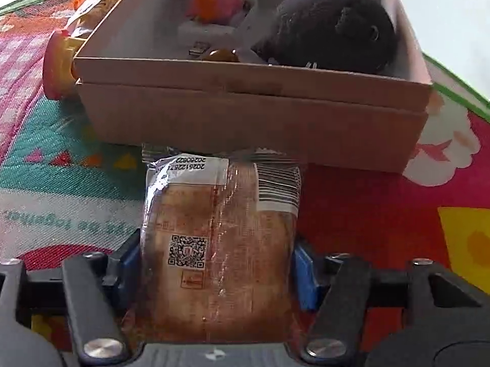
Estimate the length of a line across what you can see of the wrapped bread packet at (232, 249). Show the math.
True size ≈ 4.9 cm
Endpoints: (140, 243), (291, 253)
Size in pixels = √((291 - 140)² + (253 - 243)²) = 151 px
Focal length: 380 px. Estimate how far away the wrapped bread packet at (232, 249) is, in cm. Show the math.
Depth = focal length × true size / size in pixels = 380 × 4.9 / 151 = 12.3 cm
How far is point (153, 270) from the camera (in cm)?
11.4
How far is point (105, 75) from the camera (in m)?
0.20
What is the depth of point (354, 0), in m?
0.22
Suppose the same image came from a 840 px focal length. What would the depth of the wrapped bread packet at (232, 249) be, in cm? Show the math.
Depth = focal length × true size / size in pixels = 840 × 4.9 / 151 = 27.3 cm
